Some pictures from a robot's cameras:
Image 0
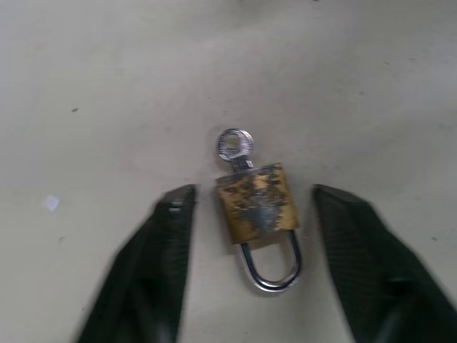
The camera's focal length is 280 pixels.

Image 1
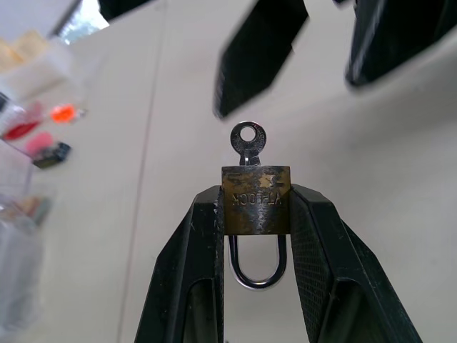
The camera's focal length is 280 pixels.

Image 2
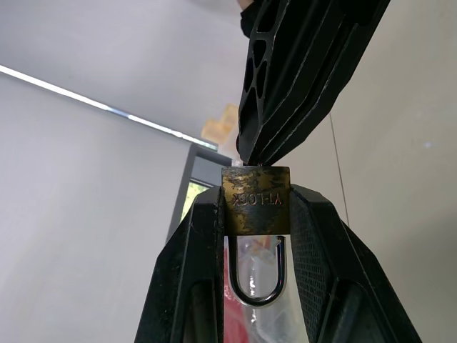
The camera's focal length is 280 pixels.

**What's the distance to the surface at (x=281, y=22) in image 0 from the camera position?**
Around 111 mm

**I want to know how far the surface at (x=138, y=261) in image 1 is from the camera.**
Around 242 mm

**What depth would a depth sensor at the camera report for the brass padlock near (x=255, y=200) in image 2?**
Around 95 mm

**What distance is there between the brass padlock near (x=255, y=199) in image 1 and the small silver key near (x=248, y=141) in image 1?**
Around 23 mm

